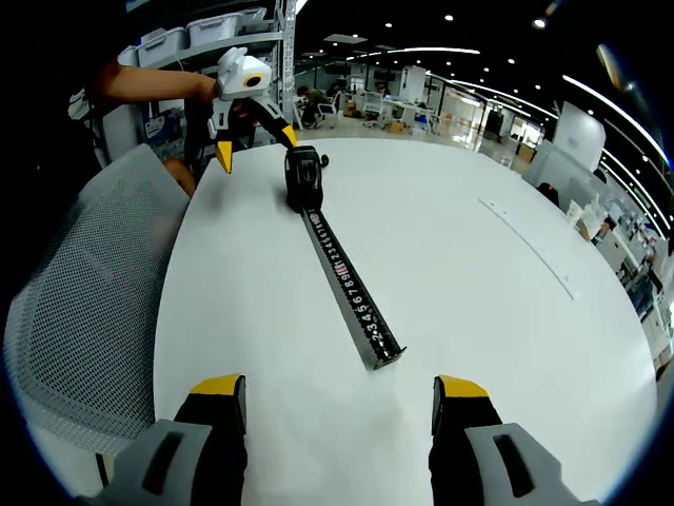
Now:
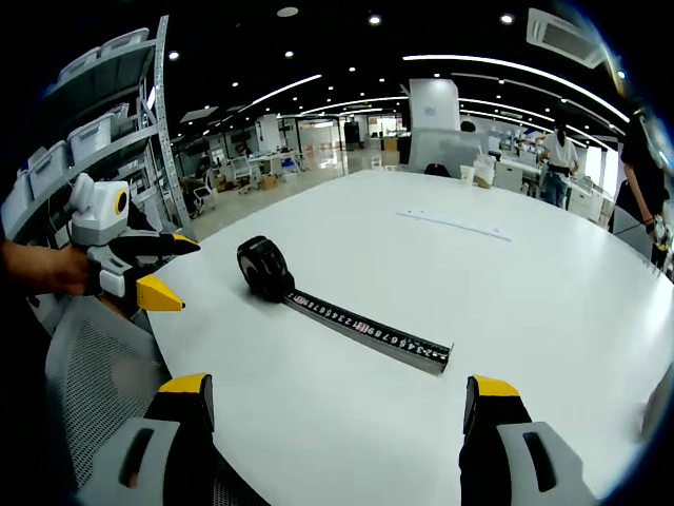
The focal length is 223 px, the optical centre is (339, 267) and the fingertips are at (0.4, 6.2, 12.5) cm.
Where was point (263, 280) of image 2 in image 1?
[291, 184]
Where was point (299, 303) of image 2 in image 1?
[311, 220]
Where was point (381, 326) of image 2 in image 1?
[357, 279]
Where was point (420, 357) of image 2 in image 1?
[364, 336]
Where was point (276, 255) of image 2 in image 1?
[314, 167]
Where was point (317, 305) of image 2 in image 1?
[323, 229]
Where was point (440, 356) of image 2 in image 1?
[384, 350]
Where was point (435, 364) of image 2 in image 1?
[371, 354]
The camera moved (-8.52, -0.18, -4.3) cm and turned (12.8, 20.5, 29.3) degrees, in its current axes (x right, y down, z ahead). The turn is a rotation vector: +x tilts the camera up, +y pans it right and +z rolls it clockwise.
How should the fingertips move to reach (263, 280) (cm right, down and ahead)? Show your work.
In image 1: (291, 184)
Lens distortion: small
With the camera's turn undone = (291, 184) rotated by (-12.8, -20.5, -29.3) degrees = (175, 286)
Shift in x = 175 − 263 = -88 px
Pixels from centre = 175 − 339 = -164 px
Depth = (focal length × move right − pixels from centre × move ahead) / shift = (223 × (-8.52) − (-164) × (-4.3)) / (-88) = (-1899.96 − 705.2) / (-88) = -2605.16 / (-88) = 29.6 cm
Right of the camera ≈ -10.4 cm
Down from the camera ≈ 1.8 cm
Offset = (right, down, depth) − fingertips = (-10.4, 1.8, 29.6) − (0.4, 6.2, 12.5) = (-10.8, -4.4, 17.1) cm
Would closing now pinch that exact spot? no
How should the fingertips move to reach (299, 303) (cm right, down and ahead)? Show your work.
In image 1: (311, 220)
Lens distortion: small
With the camera's turn undone = (311, 220) rotated by (-12.8, -20.5, -29.3) degrees = (217, 310)
Shift in x = 217 − 299 = -82 px
Pixels from centre = 217 − 339 = -122 px
Depth = (focal length × move right − pixels from centre × move ahead) / shift = (223 × (-8.52) − (-122) × (-4.3)) / (-82) = (-1899.96 − 524.6) / (-82) = -2424.56 / (-82) = 29.6 cm
Right of the camera = (x − centre x) × depth / focal length = (299 − 339) × 29.6 / 223 = -5.3 cm
Down from the camera = (y − centre y) × depth / focal length = (303 − 267) × 29.6 / 223 = 4.8 cm
Offset = (right, down, depth) − fingertips = (-5.3, 4.8, 29.6) − (0.4, 6.2, 12.5) = (-5.7, -1.4, 17.1) cm
Would closing now pinch that exact spot? no
